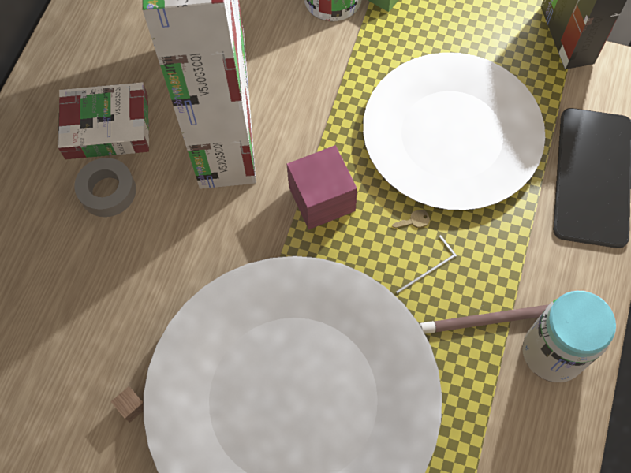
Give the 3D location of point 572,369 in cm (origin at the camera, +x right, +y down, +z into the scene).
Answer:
(22.4, 11.6, 71.5)

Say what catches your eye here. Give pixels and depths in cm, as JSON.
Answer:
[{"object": "key", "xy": [415, 220], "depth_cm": 82.8}, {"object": "jar", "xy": [569, 336], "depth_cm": 68.1}]

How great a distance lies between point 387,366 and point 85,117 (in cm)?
40.4

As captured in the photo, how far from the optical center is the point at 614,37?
50.35 inches

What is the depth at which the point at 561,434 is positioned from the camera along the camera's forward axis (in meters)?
0.748

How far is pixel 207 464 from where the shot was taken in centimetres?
72.9

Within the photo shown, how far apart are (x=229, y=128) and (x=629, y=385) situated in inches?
41.73

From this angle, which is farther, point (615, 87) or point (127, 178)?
point (615, 87)

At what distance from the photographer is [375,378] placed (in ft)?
2.505

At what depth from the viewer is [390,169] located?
0.838 metres

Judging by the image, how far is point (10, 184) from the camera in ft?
2.811

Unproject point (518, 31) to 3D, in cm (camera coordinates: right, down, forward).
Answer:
(22.8, -23.1, 92.2)

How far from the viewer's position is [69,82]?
906mm

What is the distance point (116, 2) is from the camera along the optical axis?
3.113 feet

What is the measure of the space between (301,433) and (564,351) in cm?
24.3

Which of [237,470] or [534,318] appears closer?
[237,470]

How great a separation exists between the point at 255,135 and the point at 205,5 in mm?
292
